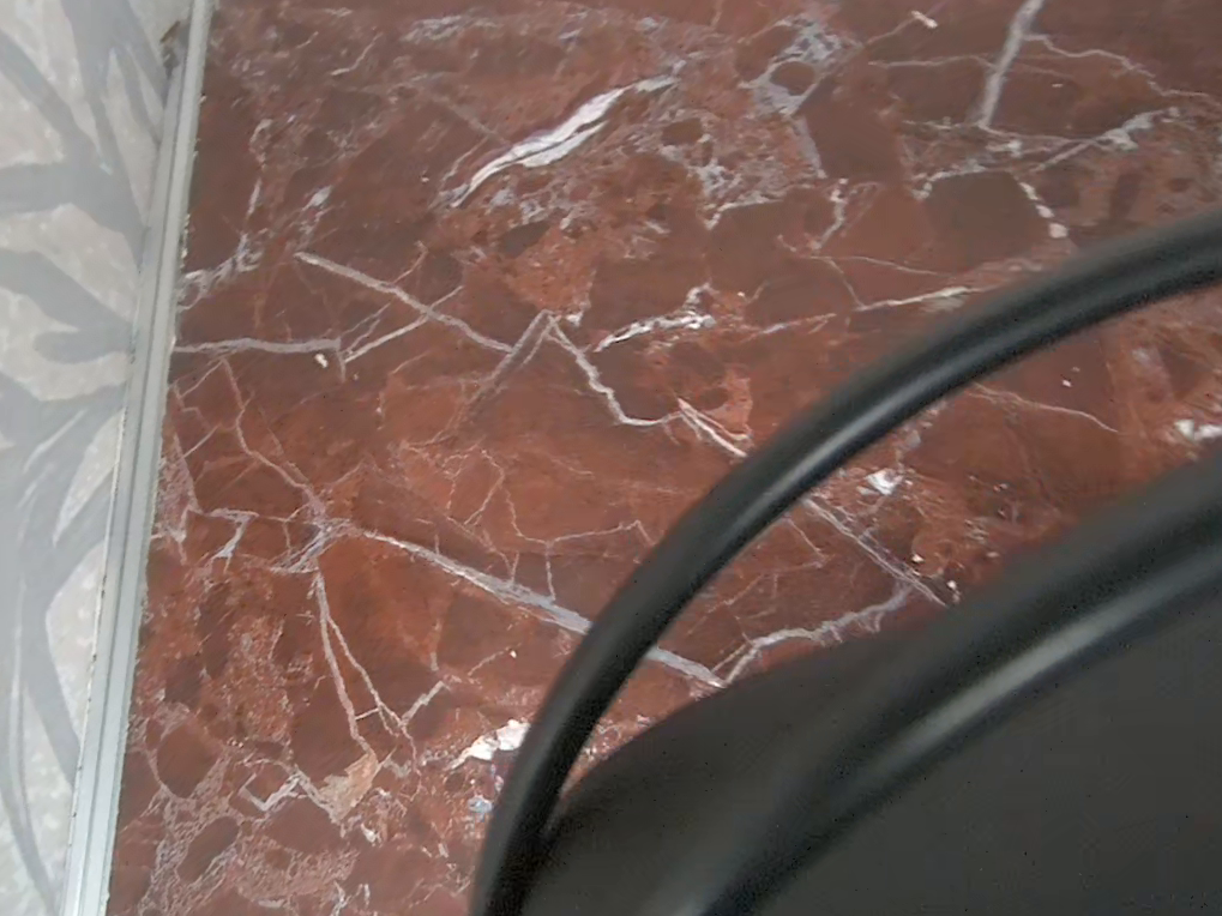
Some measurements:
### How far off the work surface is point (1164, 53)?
0 mm

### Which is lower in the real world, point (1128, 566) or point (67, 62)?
point (67, 62)

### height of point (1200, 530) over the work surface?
300 mm

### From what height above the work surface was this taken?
364 mm

